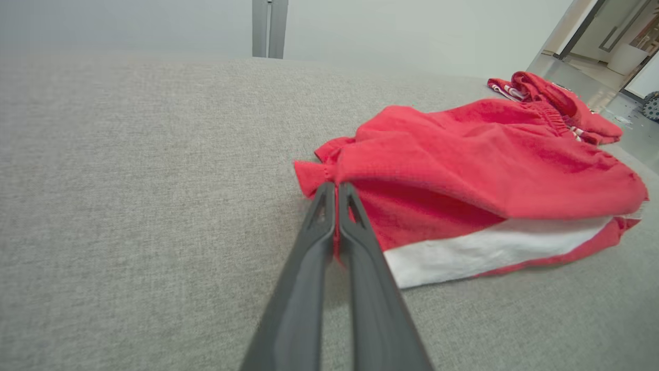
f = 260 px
**Question:** Looking at this photo, is the spot at column 221, row 311 farther from the camera than the spot at column 211, row 155? True or false?
**Answer:** false

**Question:** Tell me the distance from the viewpoint to the spot at column 458, row 207. Measure in inches.
**Answer:** 5.8 inches

**Question:** How much distance separates the camera from the shorts at column 480, row 170, in inches?
**Answer:** 6.0 inches

**Question:** Distance from camera: which is greater, the spot at column 75, row 15 or the spot at column 299, row 145?
**Answer:** the spot at column 75, row 15

